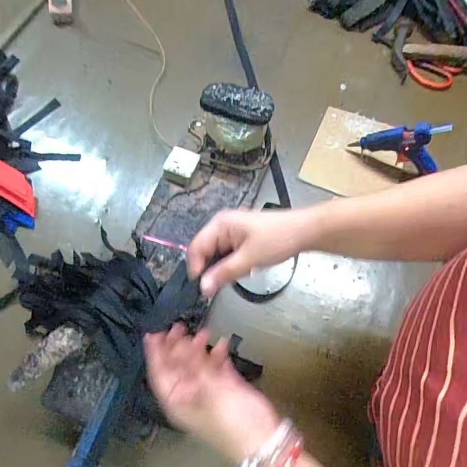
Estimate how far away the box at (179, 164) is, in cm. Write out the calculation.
Edge pixels: (189, 150), (173, 182)
True span ≈ 5.6 cm
Span in the image = √((189 - 173)² + (182 - 150)²) = 36 px
Focal length ≈ 380 px
Distance = focal length × true span / span in the image = 380 × 5.6 / 36 = 59.1 cm
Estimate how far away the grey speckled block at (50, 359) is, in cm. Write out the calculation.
Edge pixels: (7, 386), (87, 336)
True span ≈ 11.4 cm
Span in the image = √((87 - 7)² + (386 - 336)²) = 94 px
Distance = focal length × true span / span in the image = 380 × 11.4 / 94 = 46.1 cm
